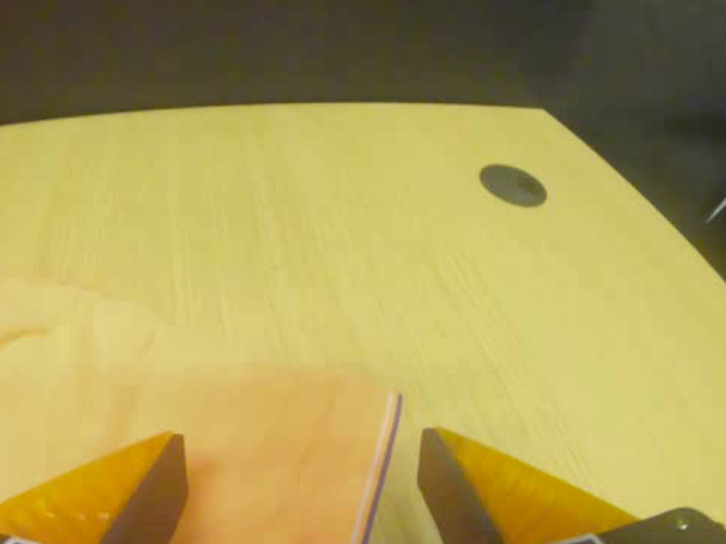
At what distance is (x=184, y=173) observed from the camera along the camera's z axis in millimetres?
275

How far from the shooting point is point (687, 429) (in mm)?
203

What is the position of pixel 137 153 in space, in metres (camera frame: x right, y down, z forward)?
(-0.145, -0.087, 0.281)

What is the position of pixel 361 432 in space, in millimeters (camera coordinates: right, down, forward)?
(1, 71, 179)

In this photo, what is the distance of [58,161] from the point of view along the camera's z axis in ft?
0.861

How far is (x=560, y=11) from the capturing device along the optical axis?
35.2 cm

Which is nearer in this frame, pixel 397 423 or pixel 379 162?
pixel 397 423

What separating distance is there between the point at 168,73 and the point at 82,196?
0.135 m

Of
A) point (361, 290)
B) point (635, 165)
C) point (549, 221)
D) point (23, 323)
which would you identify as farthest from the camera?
point (635, 165)

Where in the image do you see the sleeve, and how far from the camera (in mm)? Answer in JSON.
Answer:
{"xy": [302, 502], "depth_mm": 155}

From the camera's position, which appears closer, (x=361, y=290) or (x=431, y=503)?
(x=431, y=503)

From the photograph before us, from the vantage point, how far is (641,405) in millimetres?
211

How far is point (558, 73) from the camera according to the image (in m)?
0.413

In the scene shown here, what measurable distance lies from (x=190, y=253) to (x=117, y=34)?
19.8cm

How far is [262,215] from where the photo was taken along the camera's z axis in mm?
260

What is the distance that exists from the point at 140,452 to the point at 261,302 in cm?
10.6

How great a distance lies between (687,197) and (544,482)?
52.3 cm

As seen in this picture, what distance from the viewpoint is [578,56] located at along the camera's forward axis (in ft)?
1.301
